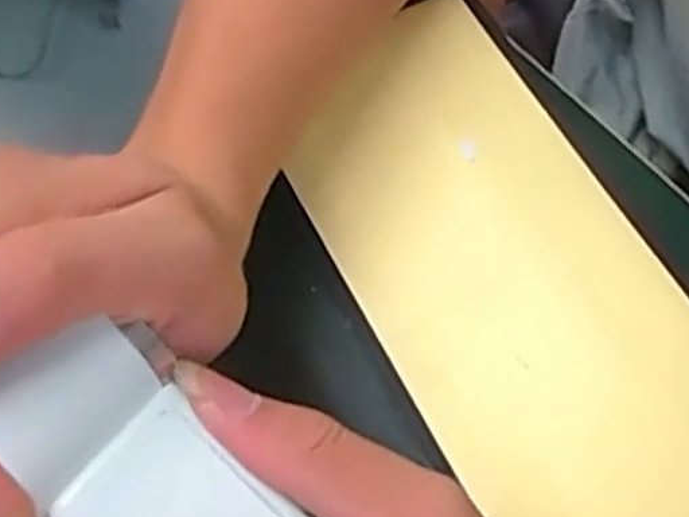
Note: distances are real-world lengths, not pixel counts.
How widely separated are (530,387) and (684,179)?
164 mm

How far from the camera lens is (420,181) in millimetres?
349

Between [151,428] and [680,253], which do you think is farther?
[680,253]

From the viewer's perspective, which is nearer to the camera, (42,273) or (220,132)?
(42,273)

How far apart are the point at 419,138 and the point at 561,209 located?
60mm

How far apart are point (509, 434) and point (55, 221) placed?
17.4 centimetres

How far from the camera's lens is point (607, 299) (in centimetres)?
33.2

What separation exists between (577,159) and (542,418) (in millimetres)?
102

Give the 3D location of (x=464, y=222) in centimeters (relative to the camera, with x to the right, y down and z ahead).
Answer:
(4.4, -1.4, 34.4)

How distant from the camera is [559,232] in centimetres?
34.3

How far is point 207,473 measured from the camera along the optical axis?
21.4 cm

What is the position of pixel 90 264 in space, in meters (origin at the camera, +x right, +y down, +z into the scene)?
(-0.052, 0.001, 0.191)

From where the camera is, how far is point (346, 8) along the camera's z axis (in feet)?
1.056

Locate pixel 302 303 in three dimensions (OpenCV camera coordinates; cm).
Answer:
(-1.5, 1.6, 34.3)

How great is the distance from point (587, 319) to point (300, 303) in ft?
0.332

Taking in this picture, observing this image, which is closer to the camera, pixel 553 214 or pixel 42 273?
pixel 42 273

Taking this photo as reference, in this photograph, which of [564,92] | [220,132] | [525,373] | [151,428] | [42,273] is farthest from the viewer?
[564,92]

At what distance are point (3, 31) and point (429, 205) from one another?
195 mm

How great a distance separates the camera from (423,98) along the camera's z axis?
36.0cm

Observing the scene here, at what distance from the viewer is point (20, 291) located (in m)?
0.185

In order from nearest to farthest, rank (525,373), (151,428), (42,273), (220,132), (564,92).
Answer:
(42,273), (151,428), (220,132), (525,373), (564,92)

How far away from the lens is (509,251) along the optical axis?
1.114 feet

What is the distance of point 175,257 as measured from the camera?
8.16 inches
